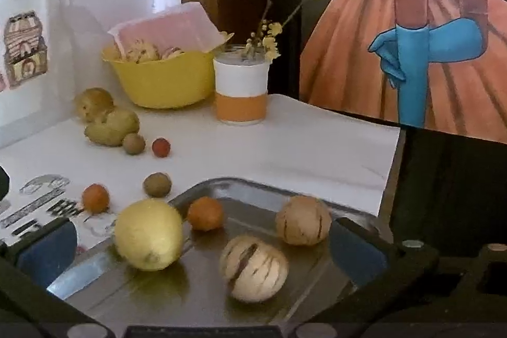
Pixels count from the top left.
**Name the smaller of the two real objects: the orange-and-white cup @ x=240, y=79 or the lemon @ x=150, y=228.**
lemon

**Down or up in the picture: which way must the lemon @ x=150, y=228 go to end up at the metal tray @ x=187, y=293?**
down

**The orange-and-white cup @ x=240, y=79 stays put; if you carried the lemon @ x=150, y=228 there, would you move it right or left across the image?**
right

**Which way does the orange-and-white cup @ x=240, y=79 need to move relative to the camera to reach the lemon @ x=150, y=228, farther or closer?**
closer

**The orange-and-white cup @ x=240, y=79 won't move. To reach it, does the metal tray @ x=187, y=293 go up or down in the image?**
up

